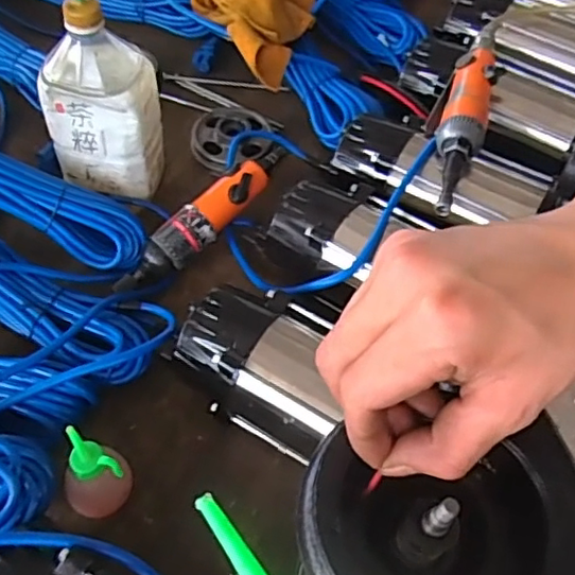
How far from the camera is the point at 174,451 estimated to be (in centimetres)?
51.1

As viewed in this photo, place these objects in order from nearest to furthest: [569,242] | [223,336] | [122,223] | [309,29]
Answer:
[569,242] → [223,336] → [122,223] → [309,29]

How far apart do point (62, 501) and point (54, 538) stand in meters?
0.101

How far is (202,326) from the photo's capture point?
0.485 metres

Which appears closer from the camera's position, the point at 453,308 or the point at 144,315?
the point at 453,308

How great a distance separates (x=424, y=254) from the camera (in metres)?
0.231

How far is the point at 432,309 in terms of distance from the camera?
0.711ft

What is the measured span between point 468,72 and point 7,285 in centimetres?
46.6

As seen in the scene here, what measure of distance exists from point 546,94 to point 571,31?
0.137 m

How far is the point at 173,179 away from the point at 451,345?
534 millimetres

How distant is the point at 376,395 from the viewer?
233 millimetres

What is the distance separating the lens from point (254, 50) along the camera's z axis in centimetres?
68.0

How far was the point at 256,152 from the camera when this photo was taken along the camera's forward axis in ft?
2.277

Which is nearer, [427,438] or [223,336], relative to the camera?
[427,438]

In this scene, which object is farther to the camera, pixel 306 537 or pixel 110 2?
pixel 110 2

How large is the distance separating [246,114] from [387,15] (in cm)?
24.0

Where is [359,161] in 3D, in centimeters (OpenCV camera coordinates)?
(6.8, -12.0, 61.8)

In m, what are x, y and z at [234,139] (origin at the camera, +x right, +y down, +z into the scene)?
(-0.056, -0.156, 0.675)

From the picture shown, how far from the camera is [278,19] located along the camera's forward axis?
28.48 inches

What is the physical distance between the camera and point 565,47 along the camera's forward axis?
740mm

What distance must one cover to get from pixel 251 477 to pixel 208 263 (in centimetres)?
21.7

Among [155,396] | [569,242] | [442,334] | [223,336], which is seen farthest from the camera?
[155,396]

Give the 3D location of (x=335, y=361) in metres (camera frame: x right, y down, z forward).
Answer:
(0.019, 0.029, 0.254)
